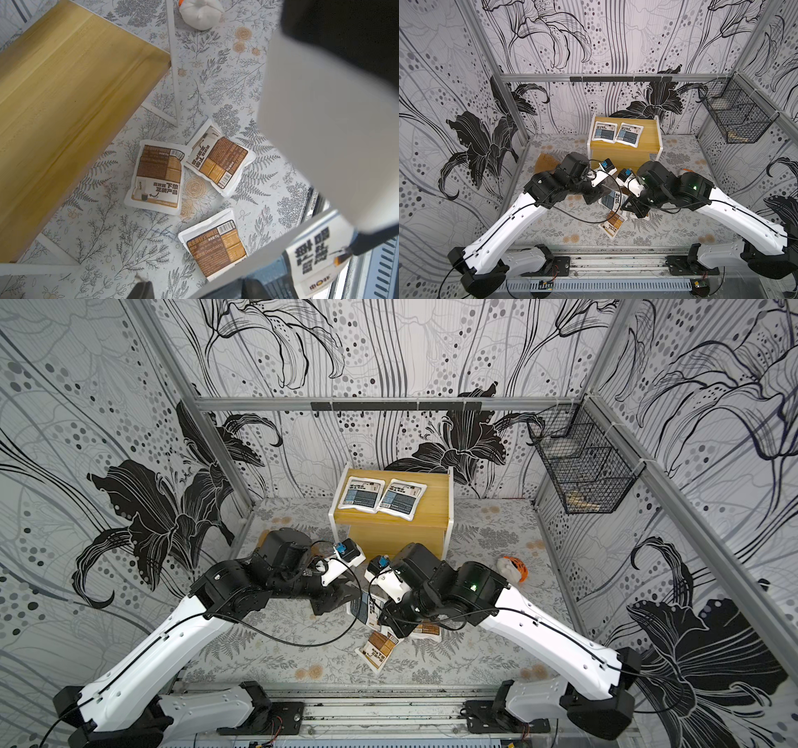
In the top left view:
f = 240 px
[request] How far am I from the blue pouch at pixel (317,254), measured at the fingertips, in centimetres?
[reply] Roughly 5.5 cm.
